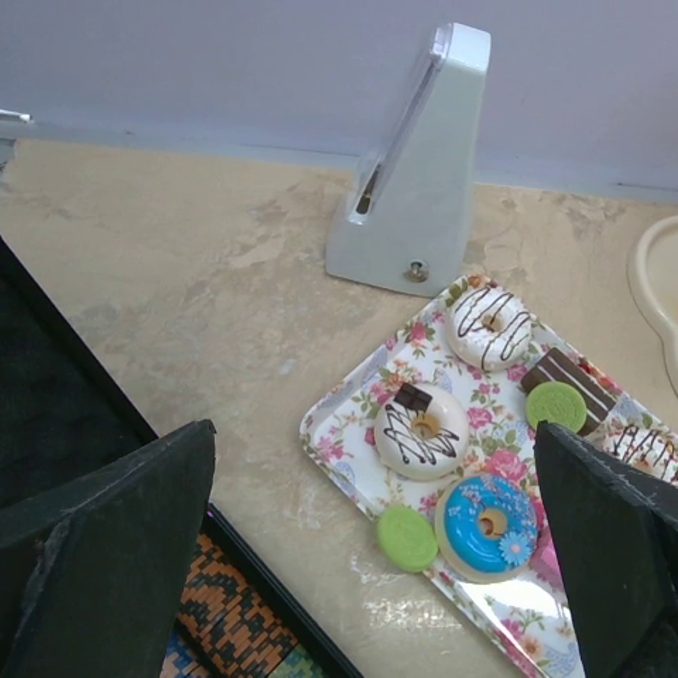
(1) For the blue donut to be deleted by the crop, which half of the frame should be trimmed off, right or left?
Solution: Right
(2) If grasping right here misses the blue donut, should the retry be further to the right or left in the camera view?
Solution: Right
